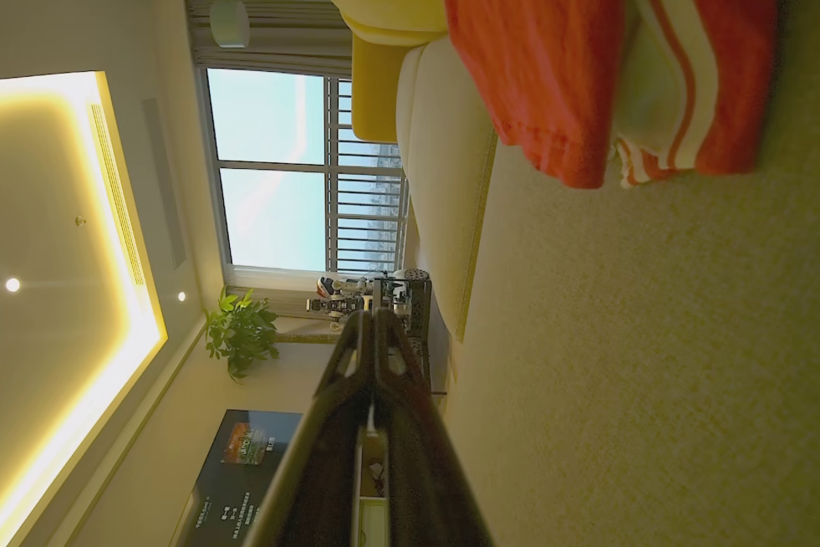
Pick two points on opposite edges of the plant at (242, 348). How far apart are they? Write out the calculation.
Physical span ≈ 71.2 cm
Edge pixels: (239, 300), (244, 376)
Apparent span = √((244 - 239)² + (376 - 300)²) = 76 px
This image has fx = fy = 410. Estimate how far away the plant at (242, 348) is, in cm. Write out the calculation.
Distance = focal length · physical span / apparent span = 410 · 71.2 / 76 = 384.1 cm
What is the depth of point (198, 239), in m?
4.28
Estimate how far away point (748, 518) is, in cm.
12.6
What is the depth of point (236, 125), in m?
3.97
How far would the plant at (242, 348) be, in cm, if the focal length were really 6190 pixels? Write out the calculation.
Distance = focal length · physical span / apparent span = 6190 · 71.2 / 76 = 5799.1 cm
